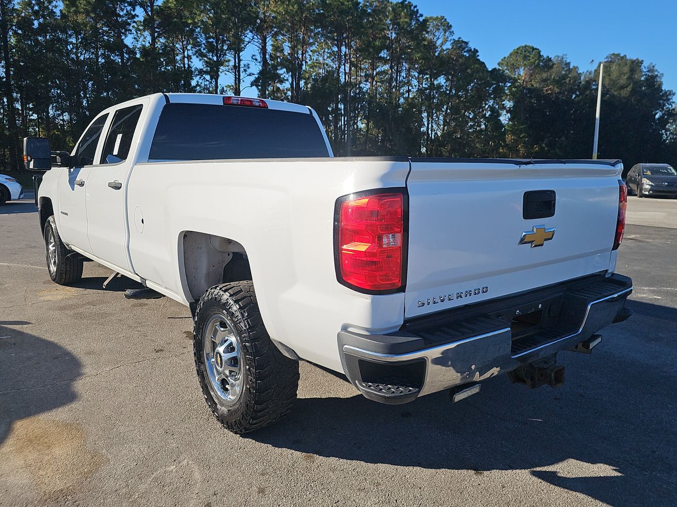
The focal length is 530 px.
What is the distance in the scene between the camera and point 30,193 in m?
24.7

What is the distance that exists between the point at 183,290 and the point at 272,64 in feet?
143

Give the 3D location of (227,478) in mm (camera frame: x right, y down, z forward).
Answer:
(-568, 1153, 2731)

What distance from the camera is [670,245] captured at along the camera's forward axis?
1034 centimetres

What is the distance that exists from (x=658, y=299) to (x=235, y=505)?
5.70 m

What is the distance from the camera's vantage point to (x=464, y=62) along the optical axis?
47.3 meters

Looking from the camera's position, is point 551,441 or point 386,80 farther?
point 386,80

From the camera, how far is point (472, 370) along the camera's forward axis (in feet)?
7.95

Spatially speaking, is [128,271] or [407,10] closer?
[128,271]

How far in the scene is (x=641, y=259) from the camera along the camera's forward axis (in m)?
8.86

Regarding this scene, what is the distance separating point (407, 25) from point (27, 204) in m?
36.7

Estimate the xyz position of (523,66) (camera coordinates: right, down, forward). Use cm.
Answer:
(2106, -2136, 5944)

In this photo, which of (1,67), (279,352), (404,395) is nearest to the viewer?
(404,395)

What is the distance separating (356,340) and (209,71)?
138 feet

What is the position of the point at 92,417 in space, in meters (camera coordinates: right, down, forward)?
(-1.54, 1.03, 3.37)

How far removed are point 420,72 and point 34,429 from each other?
4925 centimetres

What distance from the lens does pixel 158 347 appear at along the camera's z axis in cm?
462

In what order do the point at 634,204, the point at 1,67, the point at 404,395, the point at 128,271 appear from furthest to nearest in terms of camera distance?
the point at 1,67 → the point at 634,204 → the point at 128,271 → the point at 404,395

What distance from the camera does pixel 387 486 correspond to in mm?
2661

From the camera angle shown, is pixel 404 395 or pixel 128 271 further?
pixel 128 271

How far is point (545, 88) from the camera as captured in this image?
162 ft

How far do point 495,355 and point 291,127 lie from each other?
129 inches

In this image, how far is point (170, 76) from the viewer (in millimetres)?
36187
